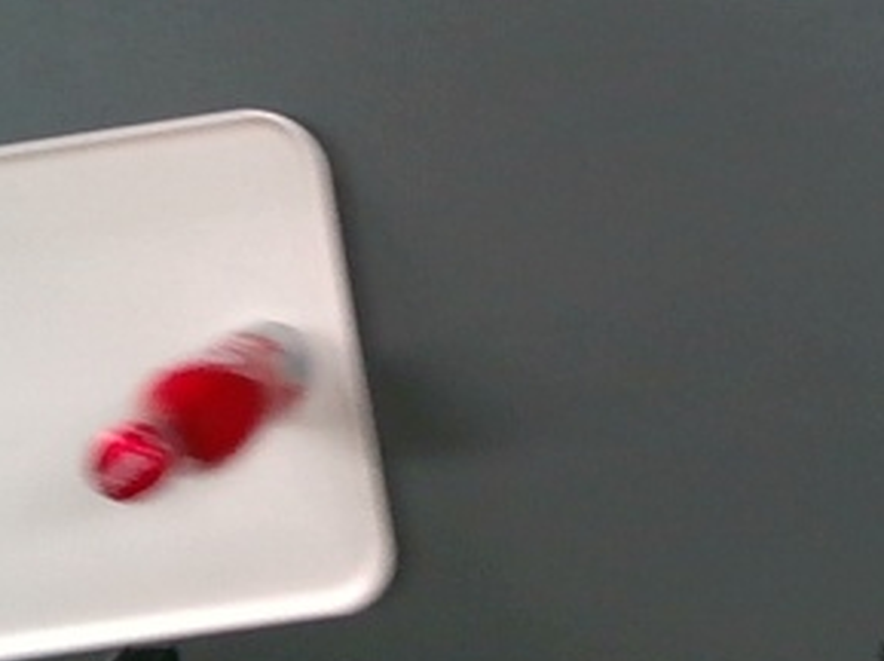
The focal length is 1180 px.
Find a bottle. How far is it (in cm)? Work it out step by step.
Pixel: (206, 405)
Edges: (174, 367), (226, 461)
Size in pixels = sqrt((226 - 174)^2 + (461 - 367)^2) = 107 px
Real size ≈ 4.7 cm
Depth = focal length * real size / size in pixels = 1180 * 4.7 / 107 = 51.8 cm
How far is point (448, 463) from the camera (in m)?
0.60
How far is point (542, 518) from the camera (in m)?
0.60
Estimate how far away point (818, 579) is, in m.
0.60
